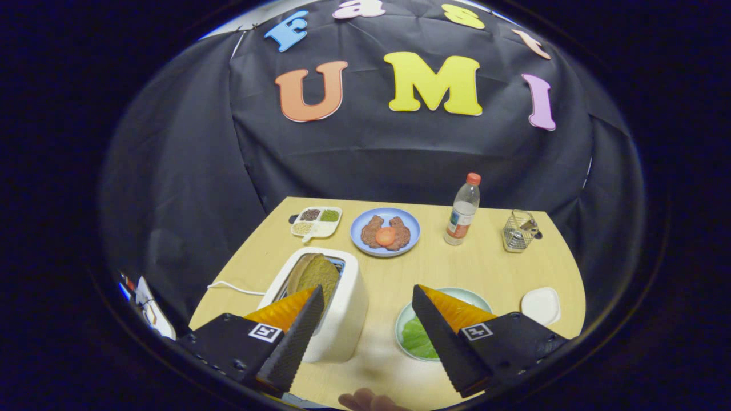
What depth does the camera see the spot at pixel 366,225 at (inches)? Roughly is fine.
Its depth is about 22 inches.
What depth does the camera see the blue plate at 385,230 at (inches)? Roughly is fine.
Its depth is about 21 inches.
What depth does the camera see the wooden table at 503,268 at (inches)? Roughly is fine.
Its depth is about 15 inches.
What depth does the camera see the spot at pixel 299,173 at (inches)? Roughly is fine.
Its depth is about 31 inches.
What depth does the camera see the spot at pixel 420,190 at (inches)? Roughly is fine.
Its depth is about 30 inches.
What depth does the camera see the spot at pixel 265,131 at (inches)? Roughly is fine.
Its depth is about 26 inches.
